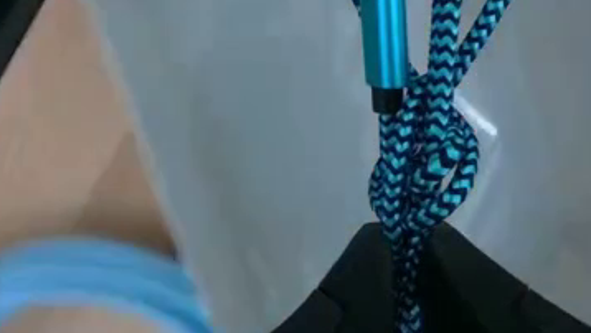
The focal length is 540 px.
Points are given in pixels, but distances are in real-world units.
What distance separates pixel 461,295 from pixel 387,61? 43mm.
Please tell me the depth of pixel 387,61 as seen from the camera. 93mm.
what depth is pixel 514,60 at 195mm.
Estimate how far from the lens pixel 461,295 is. 70mm.
Tell me how far into the scene pixel 364,122 sits, measured from the camera. 194mm.
In this image, which is closer: pixel 406,259 or pixel 266,297? Pixel 406,259.
Guess how far pixel 37,147 is from the lens. 194mm.
